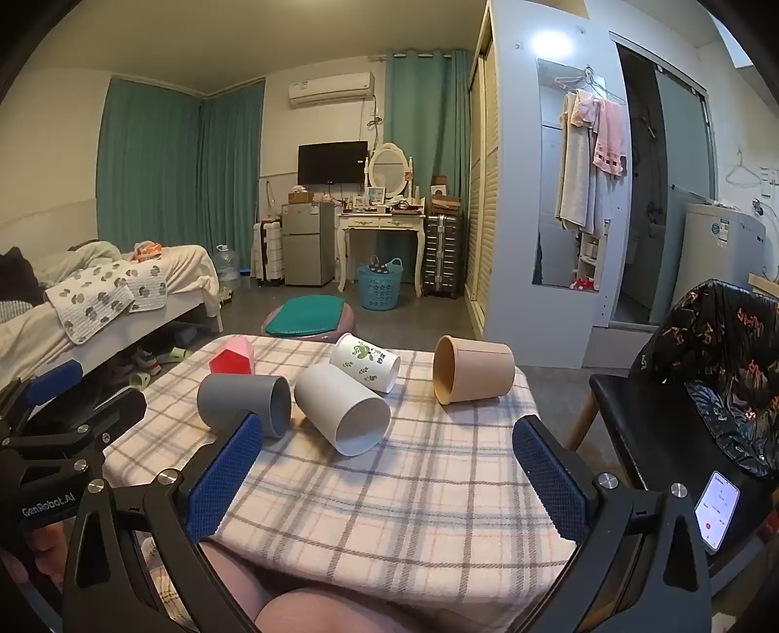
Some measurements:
Suppose the white cup seen at x=347, y=403 got nudged directly toward the brown cup seen at x=469, y=370. Would it move to the right or left in the image?
Answer: Right
Cropping steadily from the right border, which object starts losing pixels first: the brown cup seen at x=469, y=370 or the red-pink block seen at x=236, y=354?
Answer: The brown cup
When the wrist drifts left in the image from above the white cup seen at x=347, y=403, is it going away from or toward the grey cup seen at x=223, y=394?
Answer: Toward
If one sentence says the red-pink block seen at x=236, y=354 is not left of centre and another says the red-pink block seen at x=236, y=354 is not right of centre, which sentence is correct, the second or the first?
Answer: The second
